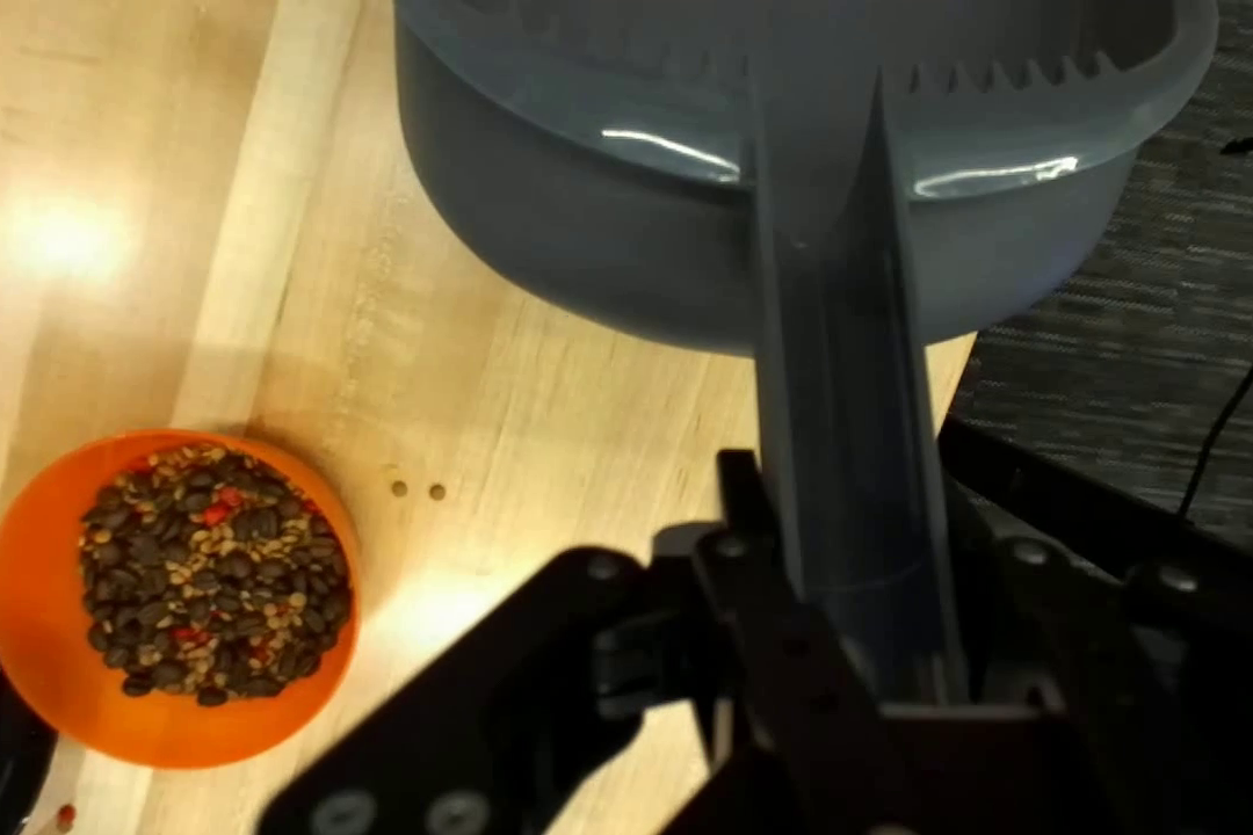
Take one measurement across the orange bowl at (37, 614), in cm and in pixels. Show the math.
Real size ≈ 11.8 cm
Edges: (141, 764), (202, 433)
Apparent size = √((202 - 141)² + (764 - 433)²) = 337 px
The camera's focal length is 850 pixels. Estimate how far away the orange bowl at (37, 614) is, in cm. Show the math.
Distance = focal length · real size / apparent size = 850 · 11.8 / 337 = 29.8 cm
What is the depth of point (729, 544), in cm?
12.7
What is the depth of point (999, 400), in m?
1.466
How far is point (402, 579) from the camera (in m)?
0.348
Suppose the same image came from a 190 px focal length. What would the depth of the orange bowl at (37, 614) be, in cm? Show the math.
Distance = focal length · real size / apparent size = 190 · 11.8 / 337 = 6.7 cm
